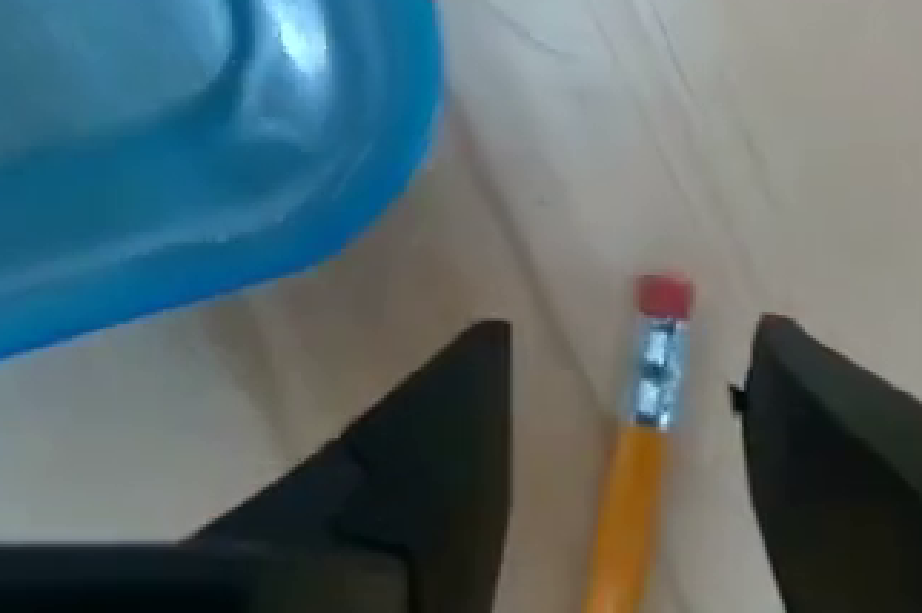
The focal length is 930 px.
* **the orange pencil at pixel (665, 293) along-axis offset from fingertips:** 0.019 metres
